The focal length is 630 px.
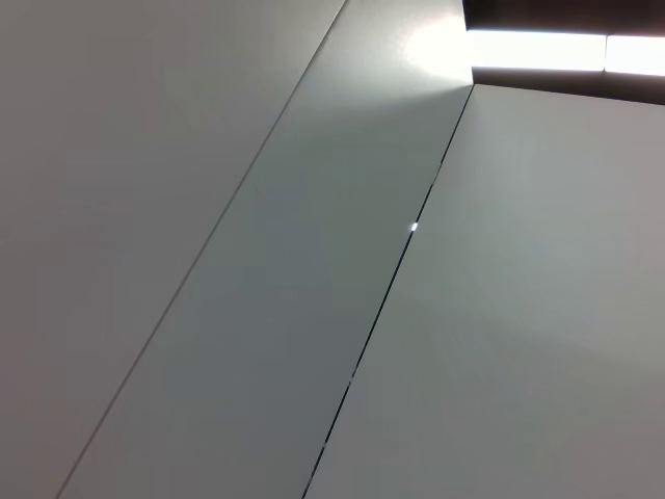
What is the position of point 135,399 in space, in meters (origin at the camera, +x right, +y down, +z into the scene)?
(-0.146, 0.114, 0.492)

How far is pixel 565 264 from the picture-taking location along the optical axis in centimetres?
84.0

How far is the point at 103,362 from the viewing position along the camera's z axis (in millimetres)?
454

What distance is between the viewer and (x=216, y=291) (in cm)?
55.2

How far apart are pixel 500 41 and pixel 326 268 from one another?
2063mm

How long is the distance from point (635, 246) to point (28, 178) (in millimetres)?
729

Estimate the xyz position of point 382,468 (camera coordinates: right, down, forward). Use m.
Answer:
(0.071, 0.269, 0.793)

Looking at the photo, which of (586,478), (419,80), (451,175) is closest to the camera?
(586,478)

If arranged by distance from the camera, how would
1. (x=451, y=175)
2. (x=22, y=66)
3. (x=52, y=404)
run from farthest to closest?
(x=451, y=175) > (x=52, y=404) > (x=22, y=66)

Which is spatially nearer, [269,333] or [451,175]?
[269,333]

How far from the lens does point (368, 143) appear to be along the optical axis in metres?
0.751

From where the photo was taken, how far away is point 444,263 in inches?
35.59

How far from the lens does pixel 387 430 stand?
0.815 meters

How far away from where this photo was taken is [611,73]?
95.26 inches

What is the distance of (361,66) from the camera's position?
0.693 m

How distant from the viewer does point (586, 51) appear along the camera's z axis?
237.2 cm

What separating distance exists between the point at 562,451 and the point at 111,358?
0.530 meters

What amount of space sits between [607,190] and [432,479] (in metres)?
0.454

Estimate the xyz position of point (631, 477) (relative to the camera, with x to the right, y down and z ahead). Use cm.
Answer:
(33.5, 24.8, 70.1)

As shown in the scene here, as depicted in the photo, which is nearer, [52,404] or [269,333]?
[52,404]

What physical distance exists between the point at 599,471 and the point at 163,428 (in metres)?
0.486

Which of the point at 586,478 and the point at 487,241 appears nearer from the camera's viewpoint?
the point at 586,478

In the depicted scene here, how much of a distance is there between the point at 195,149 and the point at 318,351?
346mm
